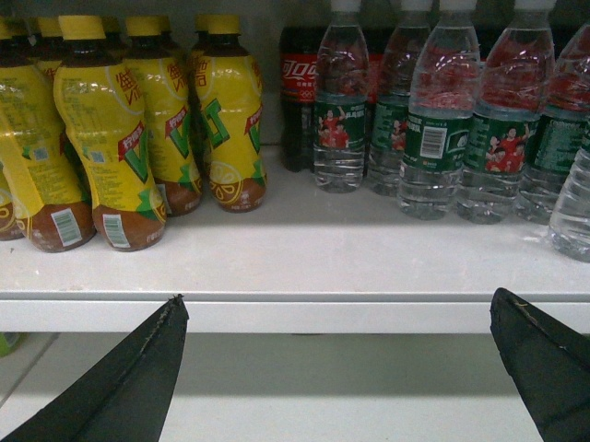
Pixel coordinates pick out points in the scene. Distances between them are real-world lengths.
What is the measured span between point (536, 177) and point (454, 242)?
4.64 inches

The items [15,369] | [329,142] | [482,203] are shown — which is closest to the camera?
[482,203]

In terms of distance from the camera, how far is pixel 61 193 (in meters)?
0.349

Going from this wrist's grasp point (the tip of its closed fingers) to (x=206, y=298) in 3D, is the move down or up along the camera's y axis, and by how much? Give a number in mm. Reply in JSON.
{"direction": "down", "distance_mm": 37}

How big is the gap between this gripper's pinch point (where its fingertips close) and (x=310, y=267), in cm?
25.2

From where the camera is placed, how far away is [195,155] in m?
0.437

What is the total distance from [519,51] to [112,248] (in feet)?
1.416

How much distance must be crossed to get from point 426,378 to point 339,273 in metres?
0.305

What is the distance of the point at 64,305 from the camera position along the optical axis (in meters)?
0.316

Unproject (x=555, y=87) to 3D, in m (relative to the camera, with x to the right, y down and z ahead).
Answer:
(0.244, -0.138, 0.357)

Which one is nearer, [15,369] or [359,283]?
[359,283]

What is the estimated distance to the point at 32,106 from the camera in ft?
1.012

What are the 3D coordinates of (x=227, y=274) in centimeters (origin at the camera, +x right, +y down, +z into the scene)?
(-6.9, 4.1, 34.2)

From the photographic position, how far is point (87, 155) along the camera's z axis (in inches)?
12.48

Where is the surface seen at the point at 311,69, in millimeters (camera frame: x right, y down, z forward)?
(10, -199, 459)

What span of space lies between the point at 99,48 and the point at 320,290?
0.268 metres

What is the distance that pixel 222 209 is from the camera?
450 millimetres

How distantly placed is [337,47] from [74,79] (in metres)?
0.261

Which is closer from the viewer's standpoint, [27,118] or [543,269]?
[27,118]

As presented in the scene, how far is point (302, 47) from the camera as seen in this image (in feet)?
1.491

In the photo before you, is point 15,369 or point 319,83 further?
point 15,369

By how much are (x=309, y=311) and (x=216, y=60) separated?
0.252m

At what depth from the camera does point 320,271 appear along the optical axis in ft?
1.141

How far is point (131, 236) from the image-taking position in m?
0.357

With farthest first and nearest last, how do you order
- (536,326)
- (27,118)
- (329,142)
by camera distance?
(329,142)
(27,118)
(536,326)

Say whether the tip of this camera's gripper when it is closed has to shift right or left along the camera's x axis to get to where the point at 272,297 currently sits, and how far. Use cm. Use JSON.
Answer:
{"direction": "left", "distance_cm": 3.5}

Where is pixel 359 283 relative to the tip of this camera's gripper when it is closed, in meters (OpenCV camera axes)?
(0.042, 0.025, 0.231)
